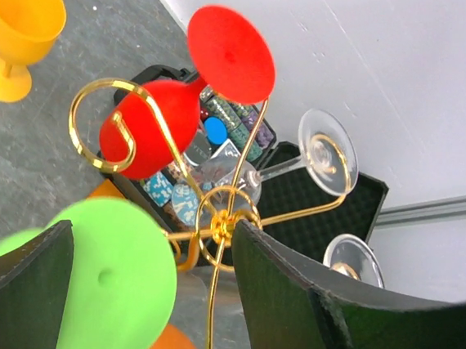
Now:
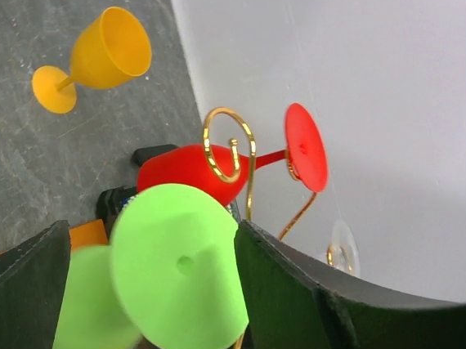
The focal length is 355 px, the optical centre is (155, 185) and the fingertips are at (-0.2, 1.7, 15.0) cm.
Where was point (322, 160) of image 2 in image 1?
[264, 57]
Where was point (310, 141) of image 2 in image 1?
[239, 43]
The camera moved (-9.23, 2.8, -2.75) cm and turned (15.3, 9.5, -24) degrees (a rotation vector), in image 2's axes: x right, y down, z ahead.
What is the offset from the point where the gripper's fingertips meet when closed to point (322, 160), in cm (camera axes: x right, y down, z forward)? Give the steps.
Match in image 1: (264, 57)
Lens distortion: small
Without the rotation = (264, 57) rotated by (-15.3, -9.5, 24) degrees = (220, 196)
Shift in x = 220 - 322 = -102 px
Pixels from centre = 220 - 155 = 65 px
Depth = (focal length * move right - pixels from centre * move ahead) / shift = (355 * (-9.23) - 65 * (-2.75)) / (-102) = (-3276.65 - (-178.75)) / (-102) = -3097.9 / (-102) = 30.4 cm
Right of the camera = (x - centre x) * depth / focal length = (322 - 155) * 30.4 / 355 = 14.3 cm
Down from the camera = (y - centre y) * depth / focal length = (160 - 185) * 30.4 / 355 = -2.1 cm
Offset = (right, down, depth) - fingertips = (14.3, -2.1, 30.4) - (-0.2, 1.7, 15.0) = (14.5, -3.8, 15.4) cm
Between the fingers? no
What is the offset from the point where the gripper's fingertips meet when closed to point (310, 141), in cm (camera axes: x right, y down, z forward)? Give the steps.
Match in image 1: (239, 43)
Lens distortion: small
Without the rotation = (239, 43) rotated by (-15.3, -9.5, 24) degrees = (204, 175)
Shift in x = 204 - 310 = -106 px
Pixels from centre = 204 - 155 = 49 px
Depth = (focal length * move right - pixels from centre * move ahead) / shift = (355 * (-9.23) - 49 * (-2.75)) / (-106) = (-3276.65 - (-134.75)) / (-106) = -3141.9 / (-106) = 29.6 cm
Right of the camera = (x - centre x) * depth / focal length = (310 - 155) * 29.6 / 355 = 12.9 cm
Down from the camera = (y - centre y) * depth / focal length = (141 - 185) * 29.6 / 355 = -3.7 cm
Offset = (right, down, depth) - fingertips = (12.9, -3.7, 29.6) - (-0.2, 1.7, 15.0) = (13.1, -5.4, 14.6) cm
Between the fingers? no
